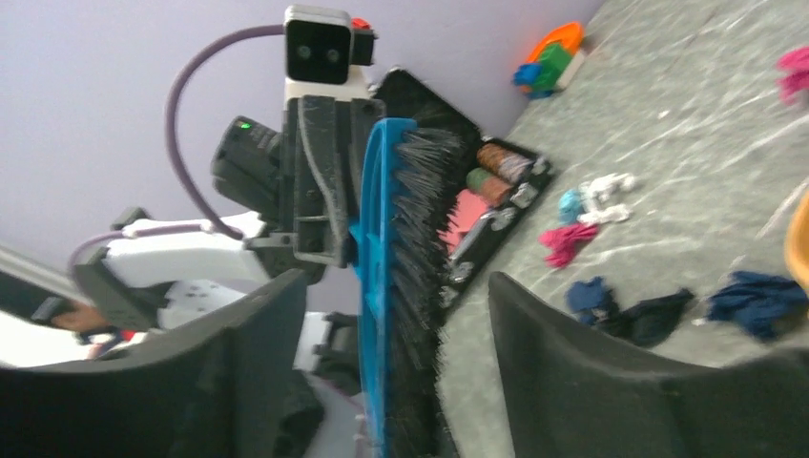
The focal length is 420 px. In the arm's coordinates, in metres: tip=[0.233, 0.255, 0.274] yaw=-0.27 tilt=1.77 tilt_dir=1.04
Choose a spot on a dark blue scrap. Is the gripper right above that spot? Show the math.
Dark blue scrap: at (762, 296)
Where the gripper would land: (396, 279)
Gap right in the picture ≈ 0.079 m
Gap up in the picture ≈ 0.096 m (as if seen from straight overhead; perspective puts the point's pixel below the landing spot)
Picture right, in the arm's axes = (cos(yaw), sin(yaw)) = (cos(-0.27), sin(-0.27)) = (0.964, -0.267)
Picture up, in the arm's axes = (-sin(yaw), cos(yaw)) = (0.267, 0.964)
Move = gap right × picture right + gap up × picture up = 0.079 × (0.964, -0.267) + 0.096 × (0.267, 0.964) = (0.102, 0.071) m
New position = tip + move = (0.233, 0.255) + (0.102, 0.071) = (0.335, 0.326) m
Distance to move = √(0.102² + 0.071²) = 0.124 m
Lined up (within 0.02 m)? 0.124 ≥ 0.02, so no
